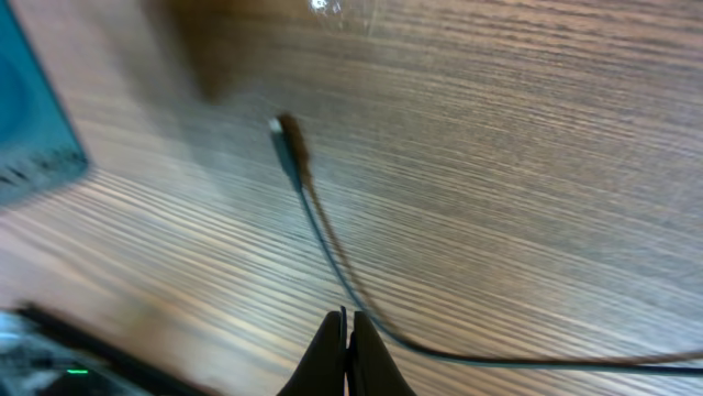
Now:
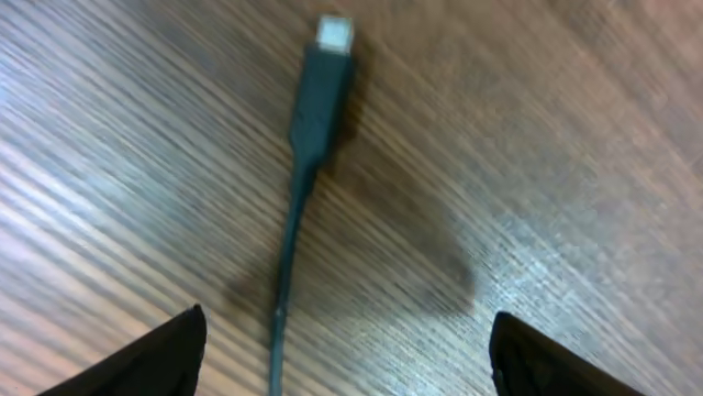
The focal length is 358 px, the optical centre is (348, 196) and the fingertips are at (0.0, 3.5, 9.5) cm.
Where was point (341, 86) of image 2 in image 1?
[286, 143]
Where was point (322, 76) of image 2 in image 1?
[278, 143]
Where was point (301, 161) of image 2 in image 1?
[291, 178]
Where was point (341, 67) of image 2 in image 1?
[281, 137]
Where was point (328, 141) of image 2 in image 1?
[295, 166]
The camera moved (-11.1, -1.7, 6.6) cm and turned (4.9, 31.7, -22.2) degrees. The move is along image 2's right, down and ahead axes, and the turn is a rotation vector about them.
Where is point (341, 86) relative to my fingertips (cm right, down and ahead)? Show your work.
Same point in image 1: (286, 143)
Lens distortion: small
With the camera's turn undone = (286, 143) rotated by (-4.9, -31.7, 22.2) degrees = (70, 93)
Disparity in x = 70 - 341 = -271 px
Pixels from centre = 70 - 348 = -278 px
Depth = (focal length × move right - pixels from centre × move ahead) / disparity = (358 × (-11.1) - (-278) × 6.6) / (-271) = (-3973.8 - (-1834.8)) / (-271) = -2139 / (-271) = 7.9 cm
Right of the camera = (x - centre x) × depth / focal length = (341 - 348) × 7.9 / 358 = -0.2 cm
Down from the camera = (y - centre y) × depth / focal length = (86 - 196) × 7.9 / 358 = -2.4 cm
From the fingertips = (right, down, depth) - fingertips = (-0.2, -2.4, 7.9) - (0.0, 3.5, 9.5) = (-0.2, -5.9, -1.6) cm
If I closed now, would that point be between the fingertips? no
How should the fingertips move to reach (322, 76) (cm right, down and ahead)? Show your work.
Same point in image 1: (278, 143)
Lens distortion: small
With the camera's turn undone = (278, 143) rotated by (-4.9, -31.7, 22.2) degrees = (58, 88)
Disparity in x = 58 - 322 = -264 px
Pixels from centre = 58 - 348 = -290 px
Depth = (focal length × move right - pixels from centre × move ahead) / disparity = (358 × (-11.1) - (-290) × 6.6) / (-264) = (-3973.8 - (-1914)) / (-264) = -2059.8 / (-264) = 7.8 cm
Right of the camera = (x - centre x) × depth / focal length = (322 - 348) × 7.8 / 358 = -0.6 cm
Down from the camera = (y - centre y) × depth / focal length = (76 - 196) × 7.8 / 358 = -2.6 cm
From the fingertips = (right, down, depth) - fingertips = (-0.6, -2.6, 7.8) - (0.0, 3.5, 9.5) = (-0.6, -6.1, -1.7) cm
If I closed now, would that point be between the fingertips? no
